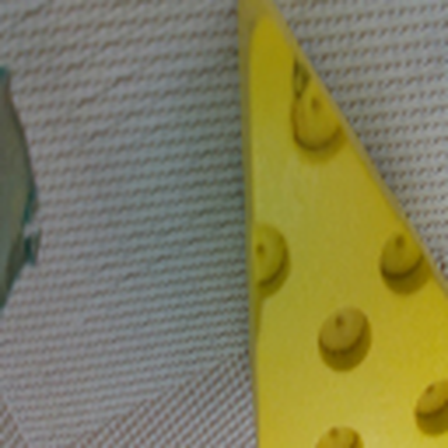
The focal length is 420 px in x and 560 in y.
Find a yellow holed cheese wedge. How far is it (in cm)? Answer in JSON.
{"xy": [334, 264], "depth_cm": 7.3}
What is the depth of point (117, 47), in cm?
7.9
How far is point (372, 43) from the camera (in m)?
0.08
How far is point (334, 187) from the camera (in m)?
0.07
